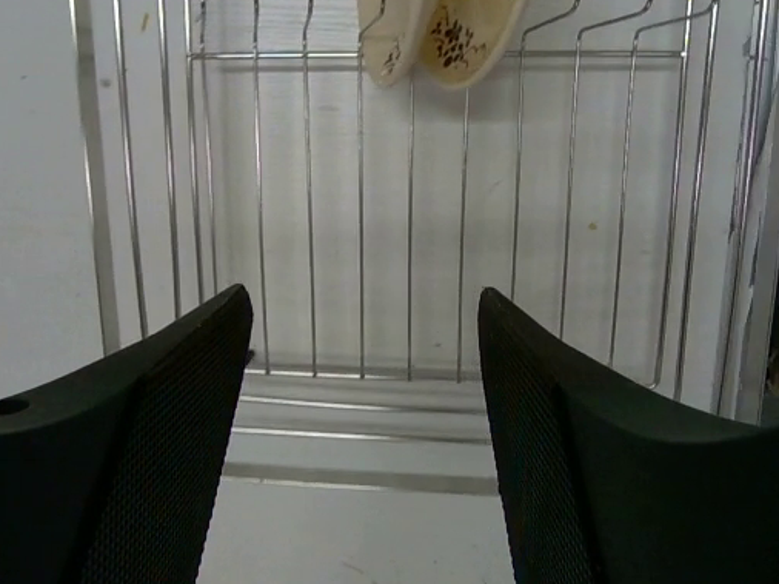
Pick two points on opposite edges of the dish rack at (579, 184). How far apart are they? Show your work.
True size ~ 41.6 cm
Edge pixels: (86, 148), (759, 148)
Size in pixels = 759 - 86 = 673 px
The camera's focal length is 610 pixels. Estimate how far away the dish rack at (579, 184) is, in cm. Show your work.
Depth = focal length * true size / size in pixels = 610 * 41.6 / 673 = 37.7 cm
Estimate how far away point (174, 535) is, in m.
0.097
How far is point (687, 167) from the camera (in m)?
0.356
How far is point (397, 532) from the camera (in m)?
0.421
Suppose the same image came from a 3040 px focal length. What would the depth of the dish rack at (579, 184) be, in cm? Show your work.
Depth = focal length * true size / size in pixels = 3040 * 41.6 / 673 = 187.9 cm
